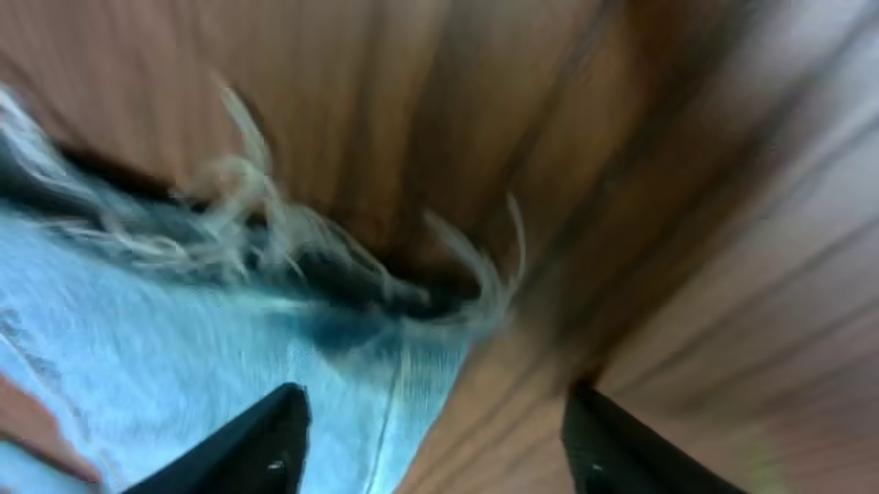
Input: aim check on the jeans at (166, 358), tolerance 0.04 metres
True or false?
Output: False.
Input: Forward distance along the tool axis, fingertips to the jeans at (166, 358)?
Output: Approx. 25 millimetres.
